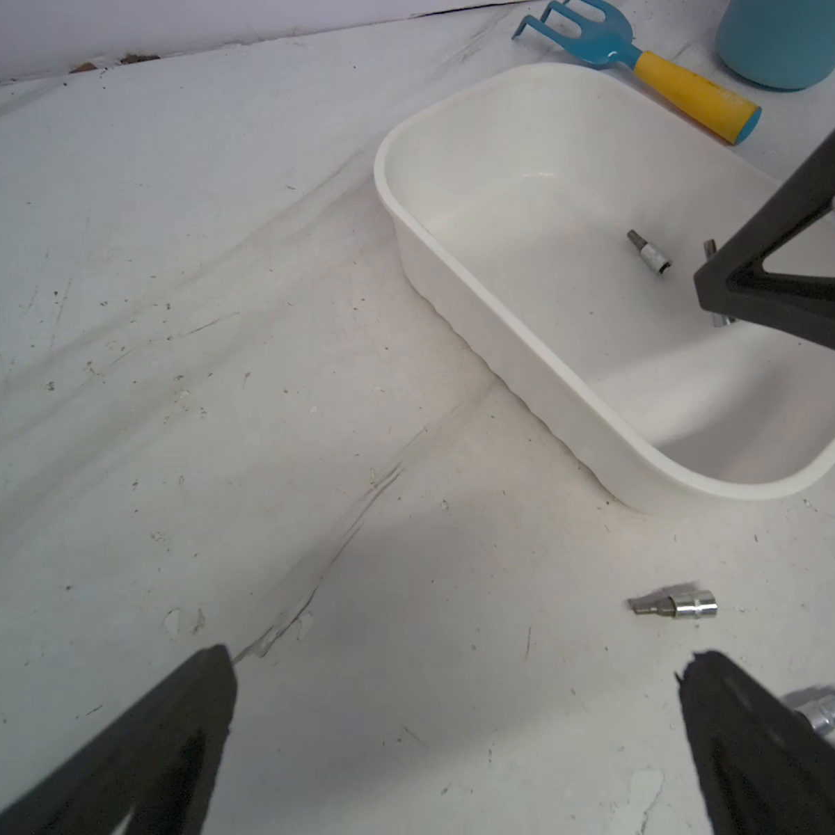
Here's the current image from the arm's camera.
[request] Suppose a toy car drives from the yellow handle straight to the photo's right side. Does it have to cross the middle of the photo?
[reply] no
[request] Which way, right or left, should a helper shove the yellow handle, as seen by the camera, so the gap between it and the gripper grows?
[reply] right
